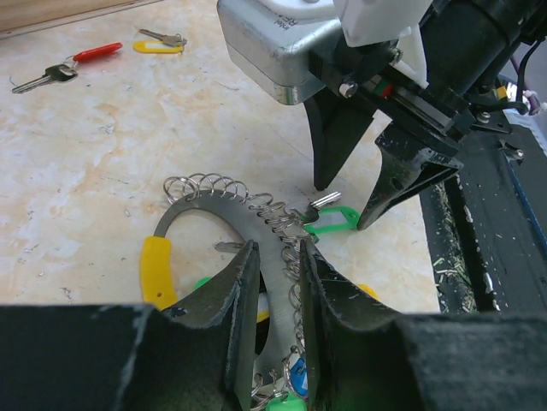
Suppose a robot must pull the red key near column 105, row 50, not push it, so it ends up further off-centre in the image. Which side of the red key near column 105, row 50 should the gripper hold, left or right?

Left

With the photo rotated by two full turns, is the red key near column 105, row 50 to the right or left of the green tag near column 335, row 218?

Left

